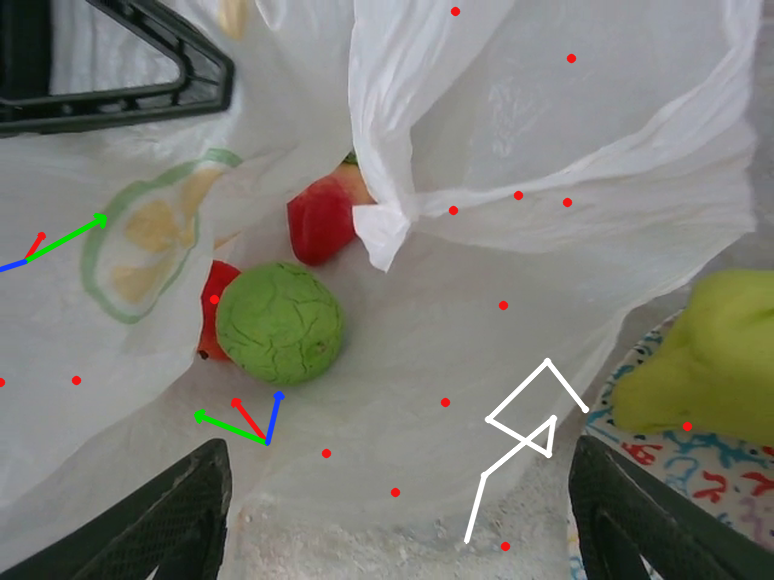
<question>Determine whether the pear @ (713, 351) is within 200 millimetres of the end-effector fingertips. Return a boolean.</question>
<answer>true</answer>
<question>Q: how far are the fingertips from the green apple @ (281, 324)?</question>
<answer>161 millimetres</answer>
